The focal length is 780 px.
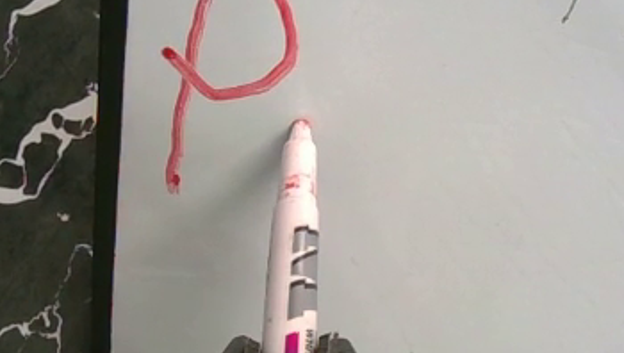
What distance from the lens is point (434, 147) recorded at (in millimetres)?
197

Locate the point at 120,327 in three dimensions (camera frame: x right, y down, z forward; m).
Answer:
(-0.057, 0.045, 0.230)

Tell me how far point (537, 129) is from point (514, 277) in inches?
2.02

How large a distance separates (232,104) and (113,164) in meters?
0.035

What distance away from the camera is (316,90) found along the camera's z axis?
0.186 m

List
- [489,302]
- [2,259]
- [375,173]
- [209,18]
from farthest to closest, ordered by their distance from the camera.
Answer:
[2,259] → [489,302] → [375,173] → [209,18]

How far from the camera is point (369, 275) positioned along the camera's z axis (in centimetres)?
22.1

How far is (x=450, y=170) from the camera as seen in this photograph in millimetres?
201

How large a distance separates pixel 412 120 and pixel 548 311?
84 millimetres

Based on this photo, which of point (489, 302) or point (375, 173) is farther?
point (489, 302)

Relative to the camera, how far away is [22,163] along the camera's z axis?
30.4 centimetres

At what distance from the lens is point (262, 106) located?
0.617 feet

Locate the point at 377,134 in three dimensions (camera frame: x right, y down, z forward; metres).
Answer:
(0.016, -0.010, 0.194)

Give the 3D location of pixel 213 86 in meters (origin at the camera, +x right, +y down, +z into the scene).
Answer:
(-0.023, -0.021, 0.185)

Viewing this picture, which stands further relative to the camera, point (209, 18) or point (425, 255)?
point (425, 255)

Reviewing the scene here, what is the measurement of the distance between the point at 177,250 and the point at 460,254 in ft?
0.261

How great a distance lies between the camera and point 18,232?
29.7 cm

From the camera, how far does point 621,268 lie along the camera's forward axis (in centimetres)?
22.4

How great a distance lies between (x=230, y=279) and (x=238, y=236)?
0.016 meters

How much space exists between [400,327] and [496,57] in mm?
92

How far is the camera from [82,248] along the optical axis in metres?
0.300

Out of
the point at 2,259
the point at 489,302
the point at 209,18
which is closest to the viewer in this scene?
the point at 209,18
